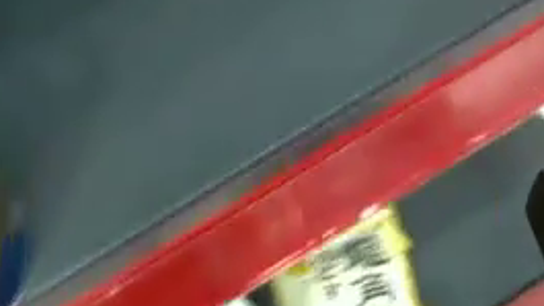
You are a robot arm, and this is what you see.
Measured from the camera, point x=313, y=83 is 0.287 meters away.
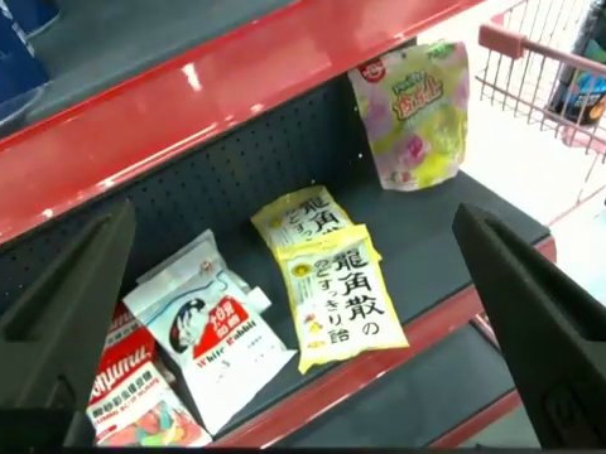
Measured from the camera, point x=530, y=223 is 0.598 meters away.
